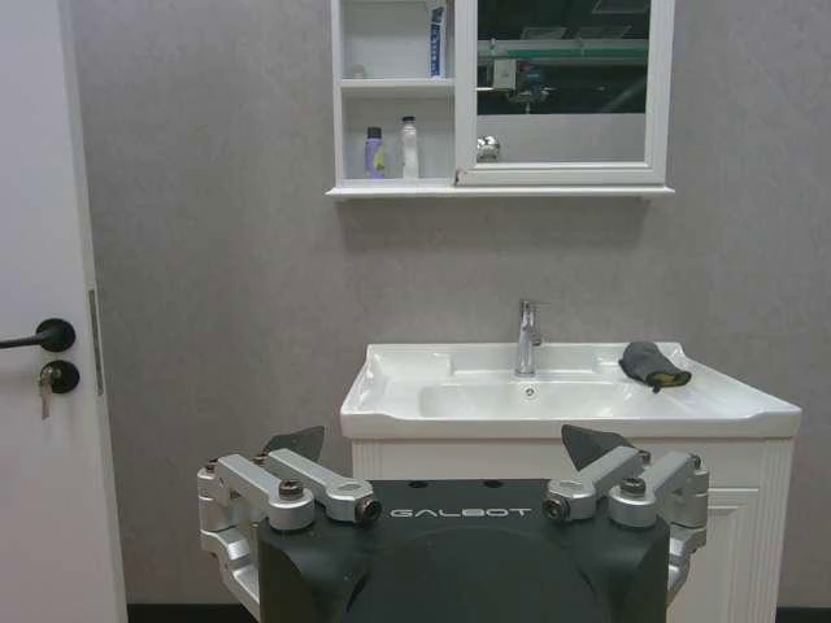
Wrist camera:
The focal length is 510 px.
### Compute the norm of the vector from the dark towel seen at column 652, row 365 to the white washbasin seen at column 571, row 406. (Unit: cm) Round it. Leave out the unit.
21

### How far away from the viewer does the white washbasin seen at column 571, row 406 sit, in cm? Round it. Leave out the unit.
113

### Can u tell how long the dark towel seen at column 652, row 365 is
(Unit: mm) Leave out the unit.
138

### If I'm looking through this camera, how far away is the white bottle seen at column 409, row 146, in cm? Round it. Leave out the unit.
115

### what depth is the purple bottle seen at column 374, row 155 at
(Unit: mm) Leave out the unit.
1139

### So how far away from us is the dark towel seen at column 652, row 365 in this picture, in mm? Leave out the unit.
1142

